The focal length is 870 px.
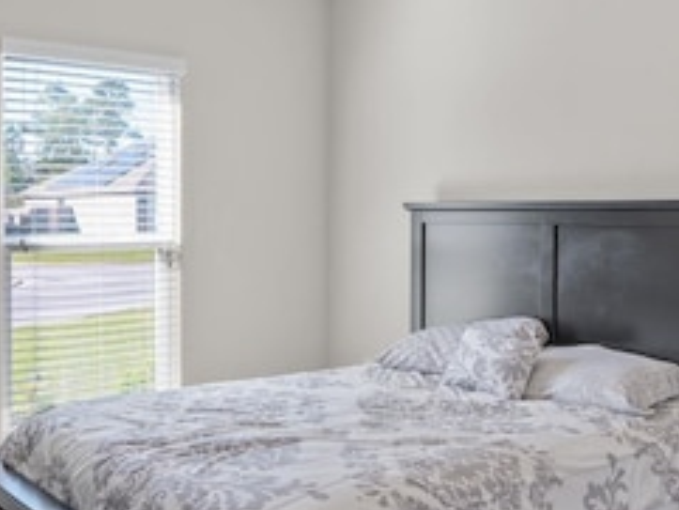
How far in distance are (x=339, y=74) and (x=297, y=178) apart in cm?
63

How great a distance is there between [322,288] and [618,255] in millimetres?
1909

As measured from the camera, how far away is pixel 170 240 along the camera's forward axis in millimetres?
4245

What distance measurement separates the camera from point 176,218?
168 inches

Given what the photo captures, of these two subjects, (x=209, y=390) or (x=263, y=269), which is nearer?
(x=209, y=390)

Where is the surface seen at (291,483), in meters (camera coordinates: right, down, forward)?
(-0.12, 0.54, 2.10)

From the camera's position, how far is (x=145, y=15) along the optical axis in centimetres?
407

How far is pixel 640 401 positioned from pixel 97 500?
1.77m

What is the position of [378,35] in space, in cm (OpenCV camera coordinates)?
(20, -116, 454)

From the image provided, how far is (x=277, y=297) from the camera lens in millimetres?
4659

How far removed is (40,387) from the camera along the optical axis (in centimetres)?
384

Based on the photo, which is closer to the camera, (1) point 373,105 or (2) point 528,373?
(2) point 528,373

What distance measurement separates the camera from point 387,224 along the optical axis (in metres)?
4.54

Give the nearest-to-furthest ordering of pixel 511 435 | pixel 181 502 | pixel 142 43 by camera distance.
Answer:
1. pixel 181 502
2. pixel 511 435
3. pixel 142 43

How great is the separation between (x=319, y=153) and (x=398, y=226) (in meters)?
0.69

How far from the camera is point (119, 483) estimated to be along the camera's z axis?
2.25 m

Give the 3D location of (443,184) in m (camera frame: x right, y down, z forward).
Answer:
(0.50, -0.35, 4.23)

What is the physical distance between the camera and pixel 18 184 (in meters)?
3.74

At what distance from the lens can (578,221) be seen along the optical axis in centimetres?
349

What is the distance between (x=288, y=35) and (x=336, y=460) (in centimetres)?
295

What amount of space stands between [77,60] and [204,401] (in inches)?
69.6

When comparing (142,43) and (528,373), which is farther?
(142,43)

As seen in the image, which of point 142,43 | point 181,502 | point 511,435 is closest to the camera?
point 181,502
